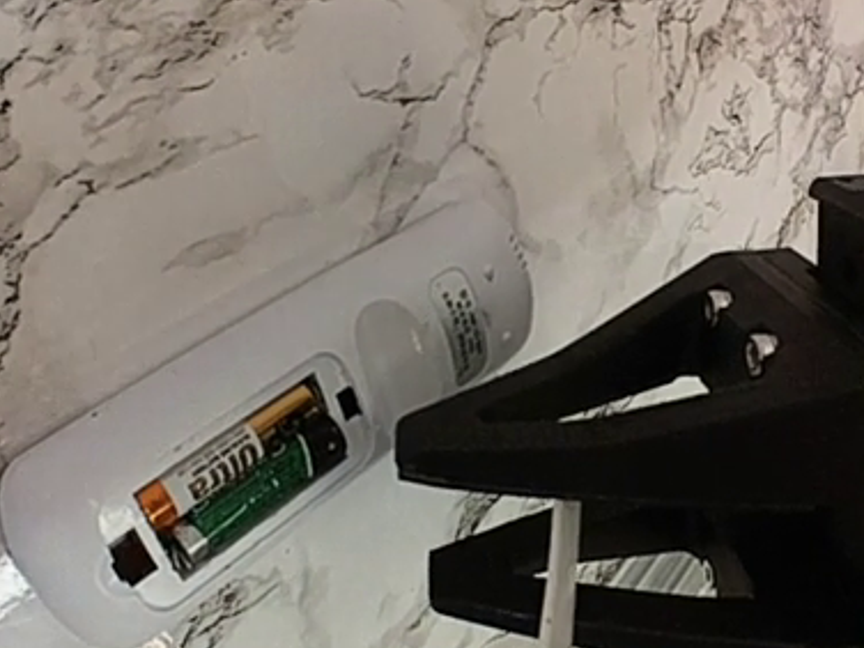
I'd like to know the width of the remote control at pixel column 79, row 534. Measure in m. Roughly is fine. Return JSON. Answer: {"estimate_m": 0.04}
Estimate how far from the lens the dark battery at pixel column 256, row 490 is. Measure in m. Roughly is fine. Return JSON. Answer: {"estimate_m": 0.15}
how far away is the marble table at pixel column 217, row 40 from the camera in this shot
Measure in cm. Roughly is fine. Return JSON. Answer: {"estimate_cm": 15}
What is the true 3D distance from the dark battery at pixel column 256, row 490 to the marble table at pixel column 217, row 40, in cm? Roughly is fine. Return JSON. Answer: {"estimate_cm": 9}
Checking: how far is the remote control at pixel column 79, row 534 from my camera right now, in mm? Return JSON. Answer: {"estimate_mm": 118}
